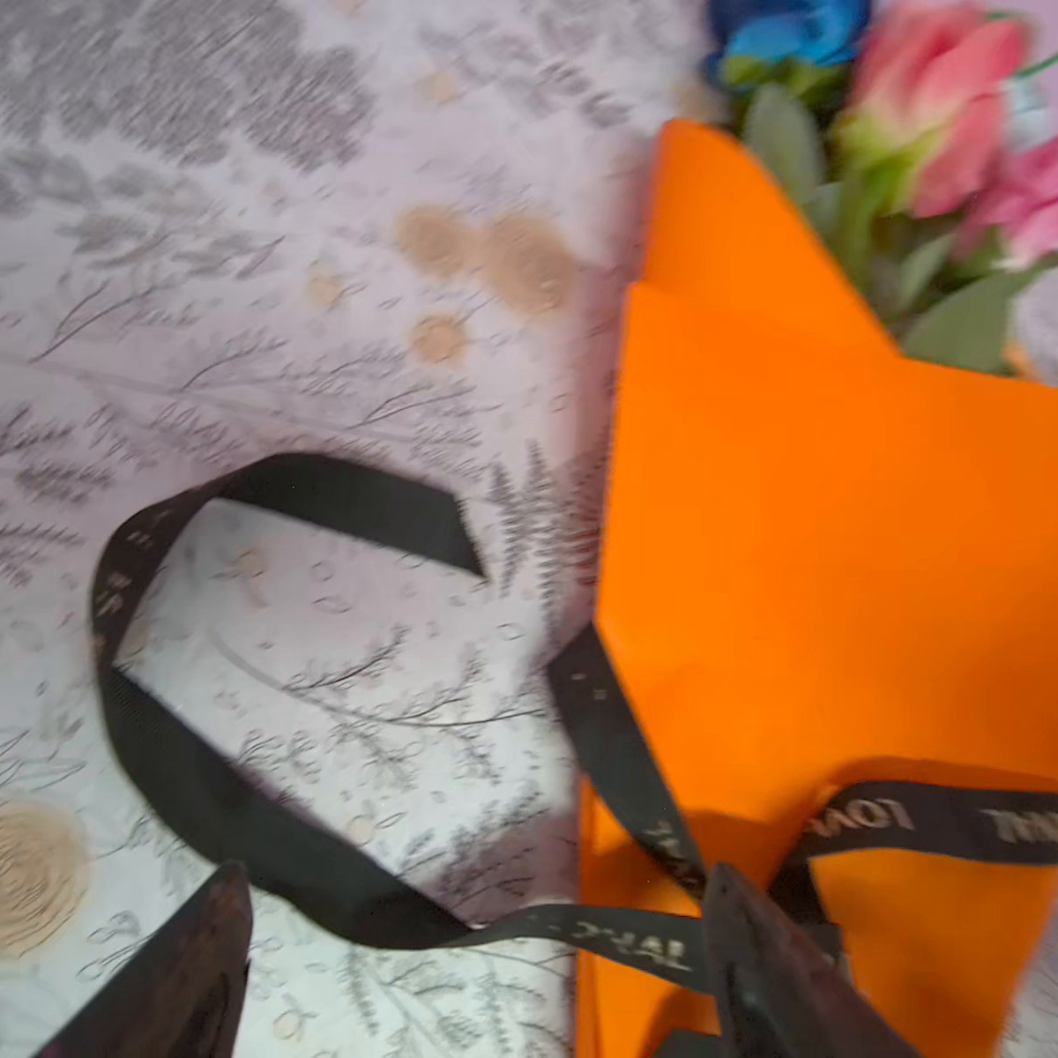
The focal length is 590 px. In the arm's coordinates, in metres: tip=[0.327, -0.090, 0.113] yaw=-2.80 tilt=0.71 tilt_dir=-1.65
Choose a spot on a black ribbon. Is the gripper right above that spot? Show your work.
Black ribbon: pixel (314, 868)
Where the gripper would land: (362, 778)
Gap right in the picture: about -0.015 m
Gap up in the picture: about -0.025 m
Picture right, in the arm's axes = (cos(yaw), sin(yaw)) = (cos(-2.80), sin(-2.80)) = (-0.942, -0.335)
Picture up, in the arm's axes = (-sin(yaw), cos(yaw)) = (0.335, -0.942)
Move = gap right * picture right + gap up * picture up = -0.015 * (-0.942, -0.335) + (-0.025) * (0.335, -0.942) = (0.006, 0.029) m
Target = tip + move = (0.327, -0.090) + (0.006, 0.029) = (0.333, -0.061) m
Length of the move = sqrt(0.006^2 + 0.029^2) = 0.030 m
Lined up (within 0.02 m)? 0.030 >= 0.02, so no
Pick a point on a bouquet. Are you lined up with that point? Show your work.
Bouquet: pixel (867, 104)
Where the gripper would land: (362, 778)
Gap right in the picture: about 0.209 m
Gap up in the picture: about 0.265 m
Picture right, in the arm's axes = (cos(yaw), sin(yaw)) = (cos(-2.80), sin(-2.80)) = (-0.942, -0.335)
Picture up, in the arm's axes = (-sin(yaw), cos(yaw)) = (0.335, -0.942)
Move = gap right * picture right + gap up * picture up = 0.209 * (-0.942, -0.335) + 0.265 * (0.335, -0.942) = (-0.108, -0.320) m
Target = tip + move = (0.327, -0.090) + (-0.108, -0.320) = (0.219, -0.410) m
Length of the move = sqrt((-0.108)^2 + (-0.320)^2) = 0.338 m
Lined up (within 0.02 m)? 0.338 >= 0.02, so no
